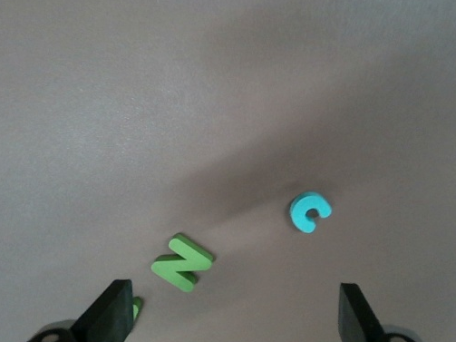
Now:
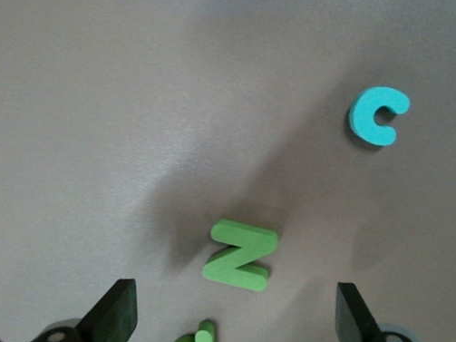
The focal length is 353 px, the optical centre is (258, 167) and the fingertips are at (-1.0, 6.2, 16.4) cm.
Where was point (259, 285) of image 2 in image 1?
[187, 287]
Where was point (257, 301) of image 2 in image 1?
[179, 297]
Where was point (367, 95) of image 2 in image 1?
[304, 199]
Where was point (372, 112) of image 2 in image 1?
[305, 210]
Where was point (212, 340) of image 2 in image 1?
[137, 312]
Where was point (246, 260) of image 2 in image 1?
[186, 269]
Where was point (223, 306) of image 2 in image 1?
[154, 292]
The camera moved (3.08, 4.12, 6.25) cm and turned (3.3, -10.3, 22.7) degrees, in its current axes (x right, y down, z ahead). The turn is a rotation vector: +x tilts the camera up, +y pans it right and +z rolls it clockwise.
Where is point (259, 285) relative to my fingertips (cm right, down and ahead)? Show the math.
In image 1: (187, 287)
Lens distortion: small
Without the rotation = (187, 287) rotated by (-3.3, 10.3, -22.7) degrees = (305, 315)
Shift in x = 305 − 259 = 46 px
Pixels from centre = 305 − 258 = 47 px
Depth = (focal length × move right − pixels from centre × move ahead) ÷ shift = (353 × 3.08 − 47 × 6.25) ÷ 46 = (1087.24 − 293.75) ÷ 46 = 793.49 ÷ 46 = 17.2 cm
Right of the camera = (x − centre x) × depth ÷ focal length = (259 − 258) × 17.2 ÷ 353 = 0.0 cm
Down from the camera = (y − centre y) × depth ÷ focal length = (285 − 167) × 17.2 ÷ 353 = 5.7 cm
Offset = (right, down, depth) − fingertips = (0.0, 5.7, 17.2) − (-1.0, 6.2, 16.4) = (1.0, -0.5, 0.8) cm
Between the fingers? maybe
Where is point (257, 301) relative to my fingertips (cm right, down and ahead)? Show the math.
In image 1: (179, 297)
Lens distortion: small
Without the rotation = (179, 297) rotated by (-3.3, 10.3, -22.7) degrees = (302, 327)
Shift in x = 302 − 257 = 45 px
Pixels from centre = 302 − 258 = 44 px
Depth = (focal length × move right − pixels from centre × move ahead) ÷ shift = (353 × 3.08 − 44 × 6.25) ÷ 45 = (1087.24 − 275) ÷ 45 = 812.24 ÷ 45 = 18.0 cm
Right of the camera = (x − centre x) × depth ÷ focal length = (257 − 258) × 18.0 ÷ 353 = -0.1 cm
Down from the camera = (y − centre y) × depth ÷ focal length = (301 − 167) × 18.0 ÷ 353 = 6.8 cm
Offset = (right, down, depth) − fingertips = (-0.1, 6.8, 18.0) − (-1.0, 6.2, 16.4) = (0.9, 0.6, 1.6) cm
Between the fingers? no
